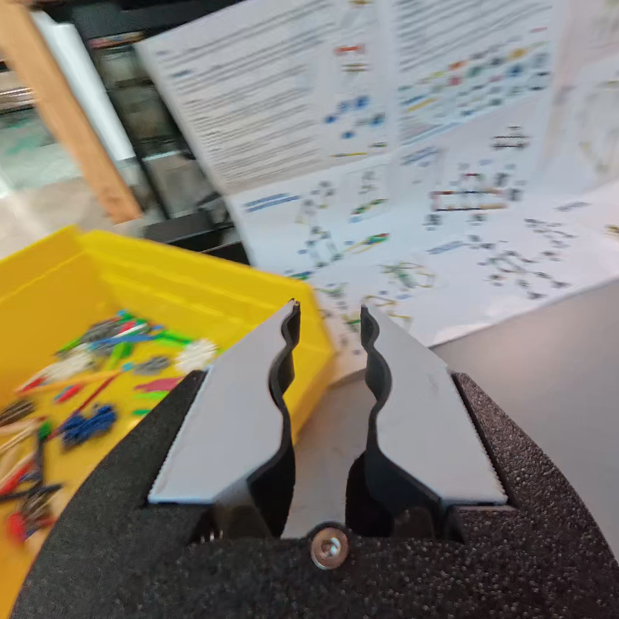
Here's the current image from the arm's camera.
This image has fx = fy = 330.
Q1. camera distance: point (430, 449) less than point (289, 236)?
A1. Yes.

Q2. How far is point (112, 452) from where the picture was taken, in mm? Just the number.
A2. 72

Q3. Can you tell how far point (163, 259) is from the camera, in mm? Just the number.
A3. 287

